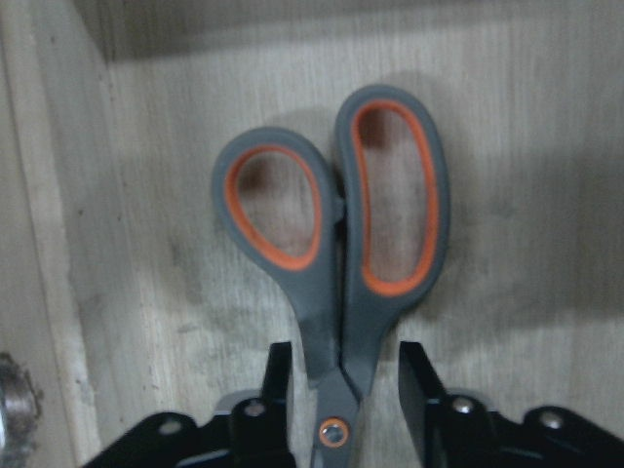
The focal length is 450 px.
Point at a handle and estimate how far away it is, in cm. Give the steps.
Position in the image: (375, 301)
Edge pixels: (347, 240), (446, 237)
Size in pixels = √((446 − 347)² + (240 − 237)²) = 99 px
Actual size ≈ 3.4 cm
Depth = focal length × actual size ÷ size in pixels = 450 × 3.4 ÷ 99 = 15.5 cm
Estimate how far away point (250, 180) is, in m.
0.161
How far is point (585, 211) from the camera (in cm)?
15.9
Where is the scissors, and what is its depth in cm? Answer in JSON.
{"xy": [343, 329], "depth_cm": 15.1}
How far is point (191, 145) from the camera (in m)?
0.161
